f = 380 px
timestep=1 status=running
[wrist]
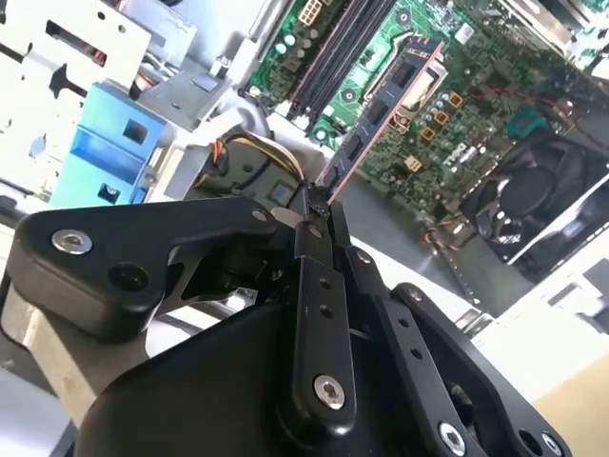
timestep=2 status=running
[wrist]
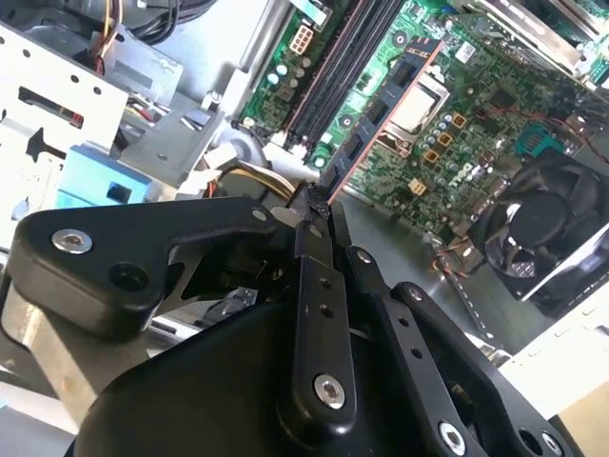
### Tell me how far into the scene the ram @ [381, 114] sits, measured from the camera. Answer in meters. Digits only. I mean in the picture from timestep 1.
0.152

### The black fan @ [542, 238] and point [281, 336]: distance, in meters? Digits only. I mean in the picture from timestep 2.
0.248

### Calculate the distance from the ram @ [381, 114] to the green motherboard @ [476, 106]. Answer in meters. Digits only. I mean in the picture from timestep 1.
0.246

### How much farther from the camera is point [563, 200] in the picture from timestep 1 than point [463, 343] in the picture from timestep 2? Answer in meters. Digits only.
0.152

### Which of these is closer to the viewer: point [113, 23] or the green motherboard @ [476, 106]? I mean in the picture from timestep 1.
point [113, 23]

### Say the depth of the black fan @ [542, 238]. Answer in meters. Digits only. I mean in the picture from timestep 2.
0.259

